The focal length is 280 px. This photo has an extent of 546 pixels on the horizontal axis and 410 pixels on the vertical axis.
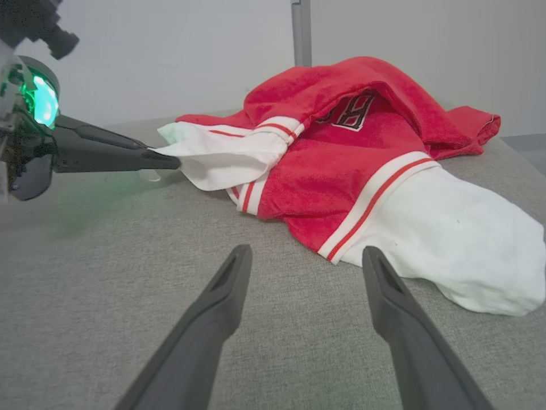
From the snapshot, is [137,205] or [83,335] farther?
[137,205]

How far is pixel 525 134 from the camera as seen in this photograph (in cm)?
78.7

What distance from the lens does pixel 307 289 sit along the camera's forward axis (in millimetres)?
177

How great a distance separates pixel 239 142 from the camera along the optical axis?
0.233m

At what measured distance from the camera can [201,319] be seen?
73 mm

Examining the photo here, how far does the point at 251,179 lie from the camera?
0.206 meters

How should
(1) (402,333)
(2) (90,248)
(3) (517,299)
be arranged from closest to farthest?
(1) (402,333)
(3) (517,299)
(2) (90,248)

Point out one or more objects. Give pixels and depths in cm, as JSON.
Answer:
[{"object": "metal post", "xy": [301, 28], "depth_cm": 55.6}]

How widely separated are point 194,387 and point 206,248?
15.1cm

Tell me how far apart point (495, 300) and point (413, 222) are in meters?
0.064

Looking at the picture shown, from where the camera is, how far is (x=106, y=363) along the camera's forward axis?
159mm

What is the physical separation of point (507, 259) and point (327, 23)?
58.6 centimetres

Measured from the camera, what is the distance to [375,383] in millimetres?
135

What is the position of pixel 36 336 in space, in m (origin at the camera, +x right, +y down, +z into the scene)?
(-0.145, 0.081, 0.175)

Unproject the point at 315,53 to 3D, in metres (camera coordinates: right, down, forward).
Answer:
(0.093, -0.323, 0.611)

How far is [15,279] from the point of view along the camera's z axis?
20.7 centimetres

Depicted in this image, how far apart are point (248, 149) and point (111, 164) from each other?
0.104 meters

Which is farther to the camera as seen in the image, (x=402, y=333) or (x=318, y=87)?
(x=318, y=87)
